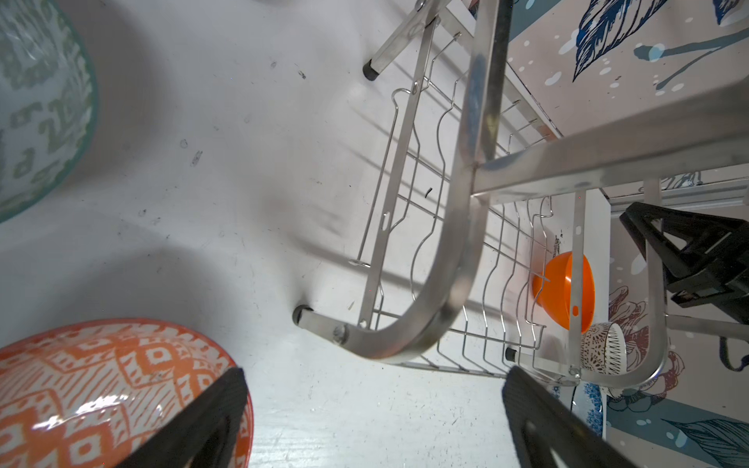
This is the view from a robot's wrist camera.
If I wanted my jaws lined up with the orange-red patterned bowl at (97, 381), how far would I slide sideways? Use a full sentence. The arm's lateral step to align the jaws with the orange-red patterned bowl at (97, 381) is 0.148 m left.
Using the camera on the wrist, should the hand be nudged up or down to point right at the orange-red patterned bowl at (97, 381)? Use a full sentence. In the camera picture, the vertical way to aim at the orange-red patterned bowl at (97, 381) is down.
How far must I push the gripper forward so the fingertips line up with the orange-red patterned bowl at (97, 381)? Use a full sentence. The gripper's remaining advance to be level with the orange-red patterned bowl at (97, 381) is 0.032 m.
